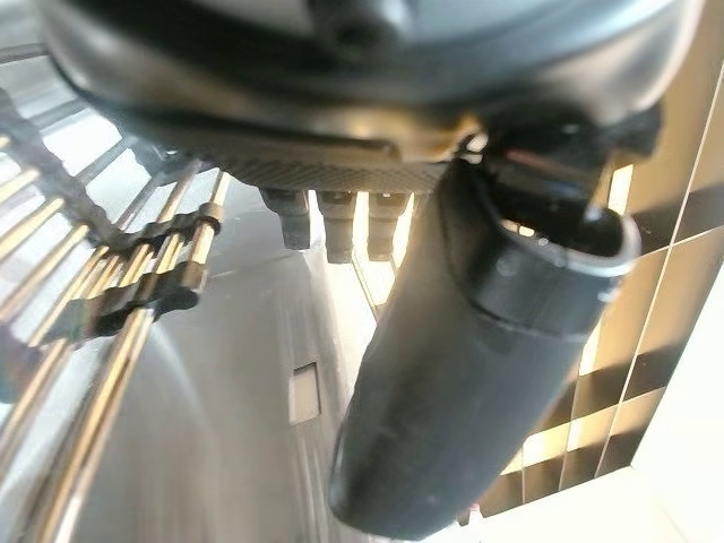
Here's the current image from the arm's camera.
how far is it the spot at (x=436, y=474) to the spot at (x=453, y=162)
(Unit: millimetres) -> approx. 60mm
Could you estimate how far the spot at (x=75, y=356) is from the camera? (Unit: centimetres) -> approx. 14.6cm
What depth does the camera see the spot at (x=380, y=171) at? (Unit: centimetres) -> approx. 6.6cm
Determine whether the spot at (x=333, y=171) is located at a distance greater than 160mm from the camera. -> no
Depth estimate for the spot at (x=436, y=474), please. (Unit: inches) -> approx. 2.8in
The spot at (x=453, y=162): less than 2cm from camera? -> no
